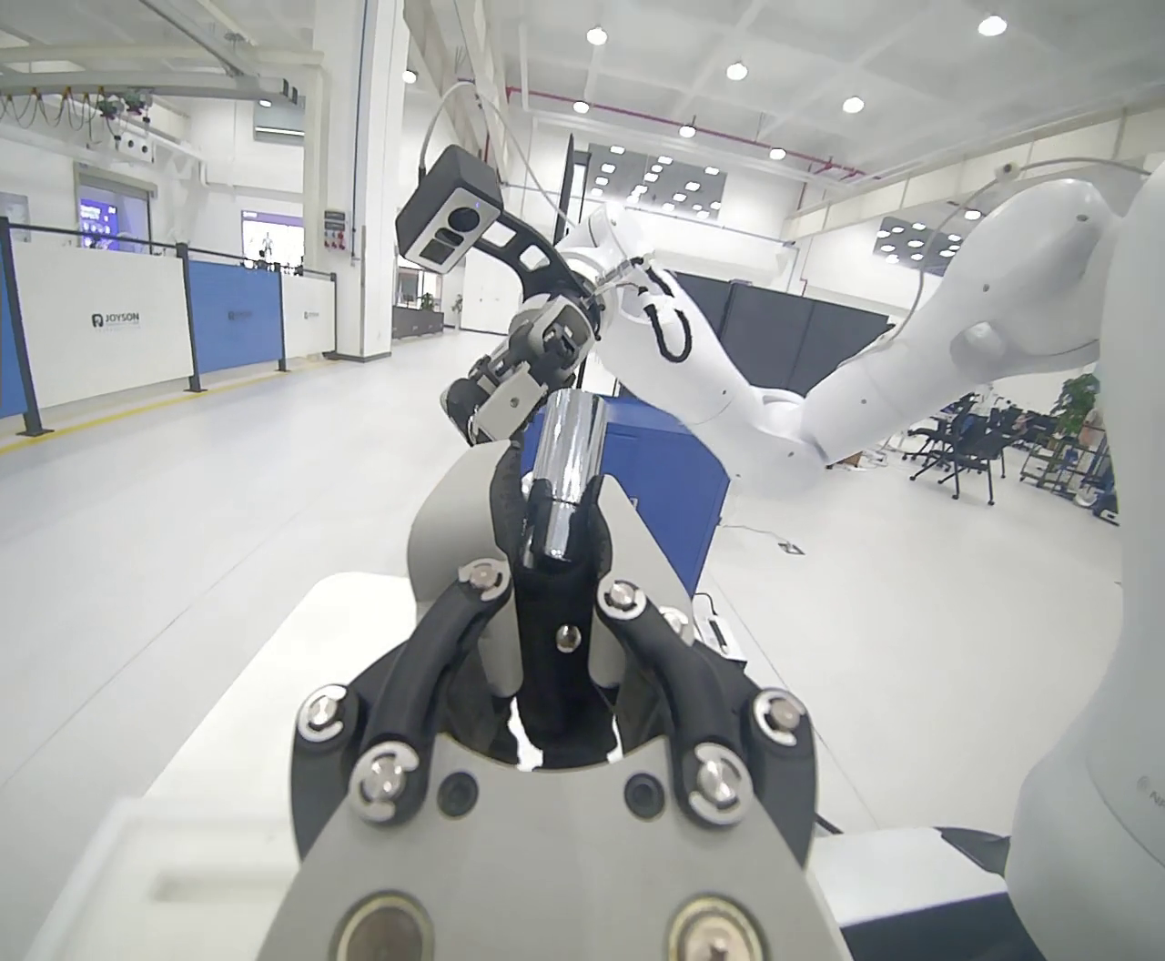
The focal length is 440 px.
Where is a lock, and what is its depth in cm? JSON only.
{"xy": [572, 447], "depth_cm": 11.7}
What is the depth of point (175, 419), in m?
2.951
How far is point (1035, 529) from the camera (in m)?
3.576
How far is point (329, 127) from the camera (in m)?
4.451
